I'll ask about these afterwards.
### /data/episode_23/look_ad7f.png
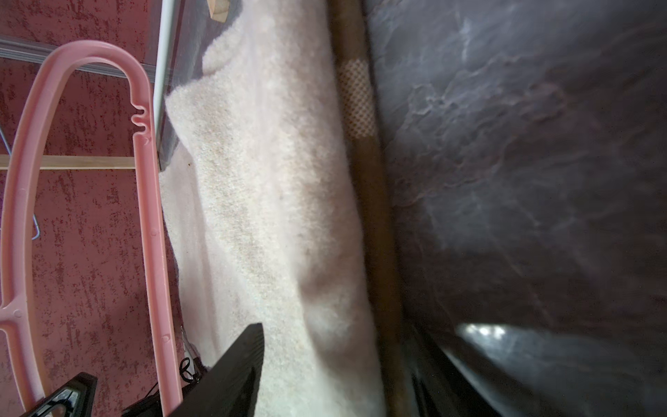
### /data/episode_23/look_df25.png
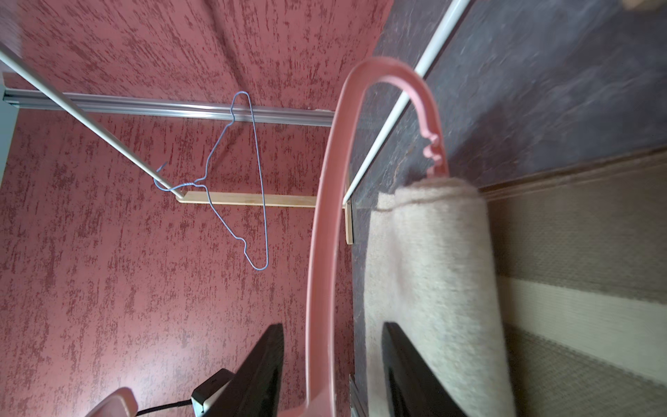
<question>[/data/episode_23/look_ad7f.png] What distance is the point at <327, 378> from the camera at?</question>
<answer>It's 8.8 centimetres away.</answer>
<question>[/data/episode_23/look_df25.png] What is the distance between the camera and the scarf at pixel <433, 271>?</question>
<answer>About 16.4 centimetres.</answer>
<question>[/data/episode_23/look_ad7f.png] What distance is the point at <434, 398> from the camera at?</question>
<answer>The depth is 6.9 centimetres.</answer>
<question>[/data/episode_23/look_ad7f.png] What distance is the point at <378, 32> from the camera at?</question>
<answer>The camera is 10.1 centimetres from the point at <378, 32>.</answer>
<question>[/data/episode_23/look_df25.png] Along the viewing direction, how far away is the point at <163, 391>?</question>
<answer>I'd estimate 59.8 centimetres.</answer>
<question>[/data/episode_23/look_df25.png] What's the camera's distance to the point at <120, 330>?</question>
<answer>60.5 centimetres.</answer>
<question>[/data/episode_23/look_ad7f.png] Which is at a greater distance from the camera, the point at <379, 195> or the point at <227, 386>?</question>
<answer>My answer is the point at <379, 195>.</answer>
